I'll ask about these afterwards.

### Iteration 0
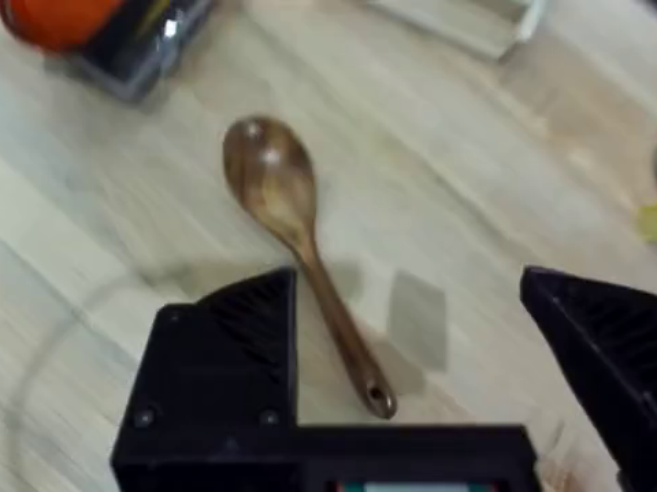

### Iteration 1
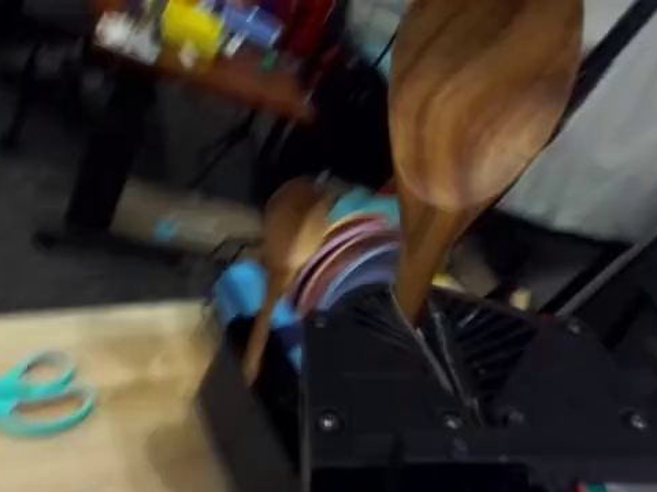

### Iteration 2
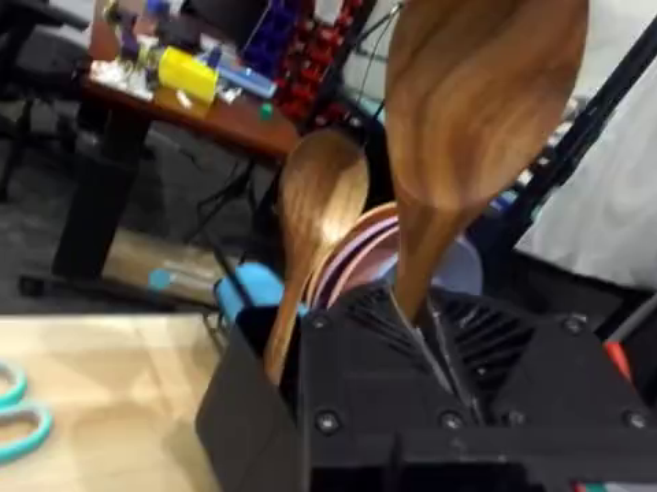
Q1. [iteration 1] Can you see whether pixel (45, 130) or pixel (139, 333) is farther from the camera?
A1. pixel (45, 130)

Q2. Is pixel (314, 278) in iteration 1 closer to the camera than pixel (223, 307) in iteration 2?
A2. no

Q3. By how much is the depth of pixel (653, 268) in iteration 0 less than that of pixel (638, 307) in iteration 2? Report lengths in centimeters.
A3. 169.2 cm

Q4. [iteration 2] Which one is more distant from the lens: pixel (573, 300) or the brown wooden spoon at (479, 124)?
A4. pixel (573, 300)

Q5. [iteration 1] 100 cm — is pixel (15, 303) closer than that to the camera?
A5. no

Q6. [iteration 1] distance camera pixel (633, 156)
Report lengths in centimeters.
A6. 174.6 cm

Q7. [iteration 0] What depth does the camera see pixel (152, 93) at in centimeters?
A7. 39.8 cm

